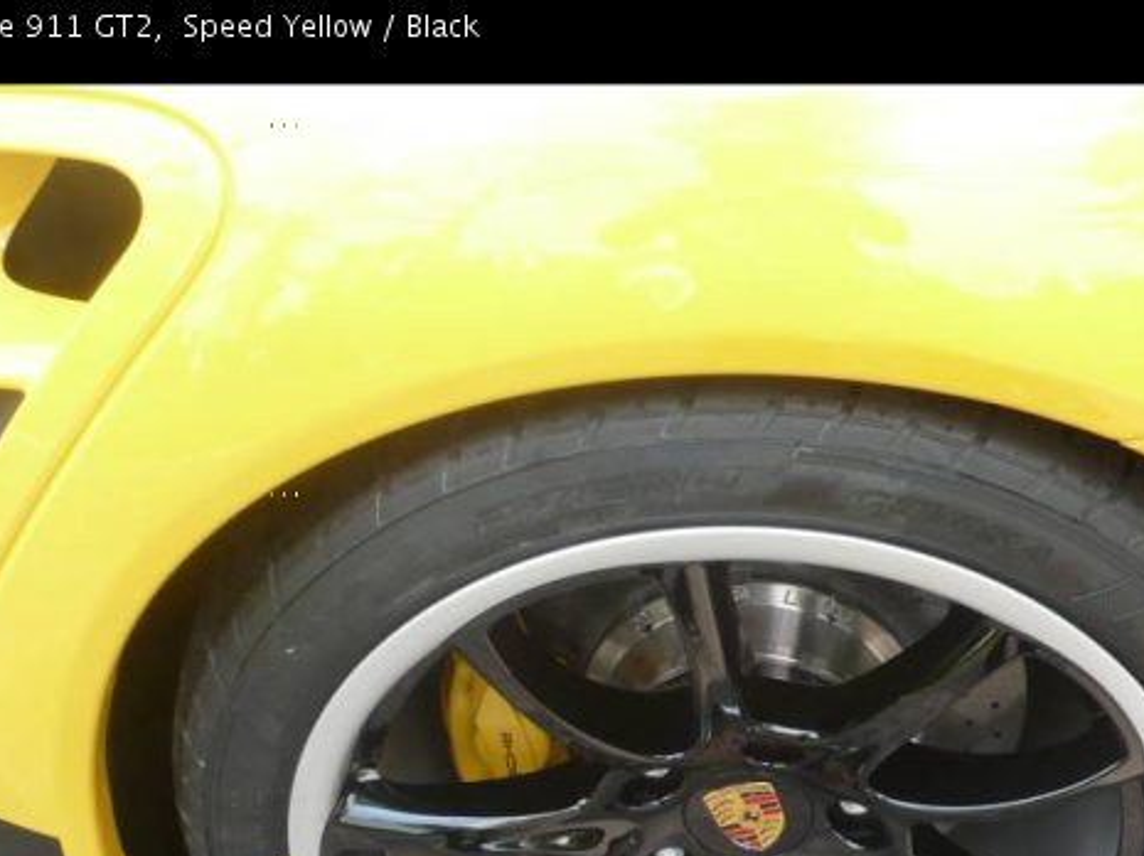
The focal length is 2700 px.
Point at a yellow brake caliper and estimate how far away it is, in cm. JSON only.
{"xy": [490, 729], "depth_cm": 169.9}
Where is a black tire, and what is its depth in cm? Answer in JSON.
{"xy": [768, 473], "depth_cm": 139.5}
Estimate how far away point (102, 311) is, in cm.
136.0
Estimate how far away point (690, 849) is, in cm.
162.1
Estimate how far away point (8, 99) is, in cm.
135.3
